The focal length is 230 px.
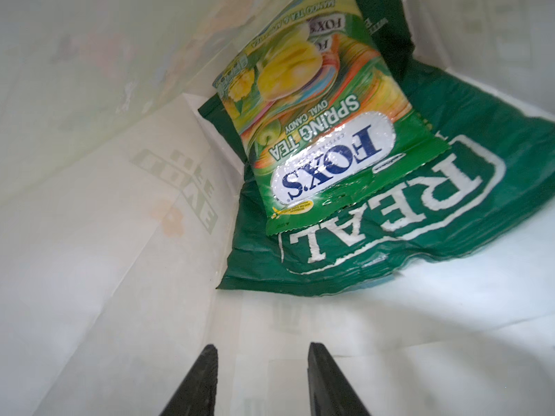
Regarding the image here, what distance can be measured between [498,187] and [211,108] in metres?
0.227

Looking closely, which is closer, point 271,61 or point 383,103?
point 383,103

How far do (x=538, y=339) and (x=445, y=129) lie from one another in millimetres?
120

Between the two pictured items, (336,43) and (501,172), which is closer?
(501,172)

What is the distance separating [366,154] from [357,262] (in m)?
0.073

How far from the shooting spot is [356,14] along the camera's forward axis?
0.186 m

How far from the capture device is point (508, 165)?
0.135 metres

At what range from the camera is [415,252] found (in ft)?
0.475

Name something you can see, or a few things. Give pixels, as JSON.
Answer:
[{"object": "white paper bag", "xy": [85, 252]}]

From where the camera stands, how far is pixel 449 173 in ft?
0.502

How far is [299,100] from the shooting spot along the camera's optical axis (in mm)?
189

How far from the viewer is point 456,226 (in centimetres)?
13.8

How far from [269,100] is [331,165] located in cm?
7.3

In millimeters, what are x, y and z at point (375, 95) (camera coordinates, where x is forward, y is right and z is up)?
(173, 68, 73)

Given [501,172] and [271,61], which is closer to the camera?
[501,172]

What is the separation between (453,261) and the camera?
14.5 centimetres

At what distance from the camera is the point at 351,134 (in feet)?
0.582

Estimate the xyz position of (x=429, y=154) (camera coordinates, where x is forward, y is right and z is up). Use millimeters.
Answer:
(158, 97, 31)
